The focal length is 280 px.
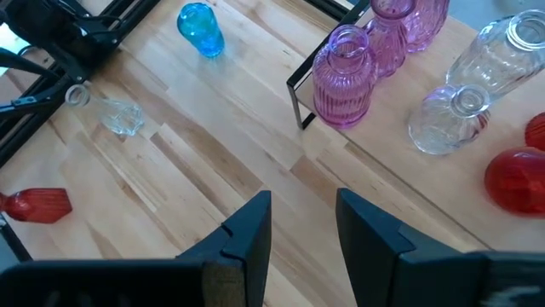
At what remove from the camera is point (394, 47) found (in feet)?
0.875

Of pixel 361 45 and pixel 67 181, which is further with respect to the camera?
pixel 67 181

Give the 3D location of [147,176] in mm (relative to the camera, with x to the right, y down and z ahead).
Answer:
(-246, 42, 519)

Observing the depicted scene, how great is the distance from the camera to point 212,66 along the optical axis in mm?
547

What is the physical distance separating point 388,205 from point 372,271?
1.310 ft

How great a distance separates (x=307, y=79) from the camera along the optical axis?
1.128 ft

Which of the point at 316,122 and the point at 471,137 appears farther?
the point at 316,122

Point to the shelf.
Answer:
(400, 184)

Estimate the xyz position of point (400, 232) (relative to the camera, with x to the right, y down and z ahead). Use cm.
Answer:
(3.1, 2.0, 6.9)

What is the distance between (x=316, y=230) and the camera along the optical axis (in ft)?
1.469

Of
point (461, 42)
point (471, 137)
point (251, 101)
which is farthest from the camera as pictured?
point (251, 101)

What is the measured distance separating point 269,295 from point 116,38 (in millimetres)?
589

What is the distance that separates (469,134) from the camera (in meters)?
0.253

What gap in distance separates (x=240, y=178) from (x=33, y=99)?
451mm

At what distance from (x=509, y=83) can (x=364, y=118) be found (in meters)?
0.136

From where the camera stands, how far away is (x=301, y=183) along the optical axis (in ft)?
1.535

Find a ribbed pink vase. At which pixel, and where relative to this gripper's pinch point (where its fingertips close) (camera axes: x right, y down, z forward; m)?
(342,77), offset (0.044, -0.083, 0.122)

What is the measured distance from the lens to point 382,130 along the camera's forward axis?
1.043 feet

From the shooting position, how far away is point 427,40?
311 millimetres
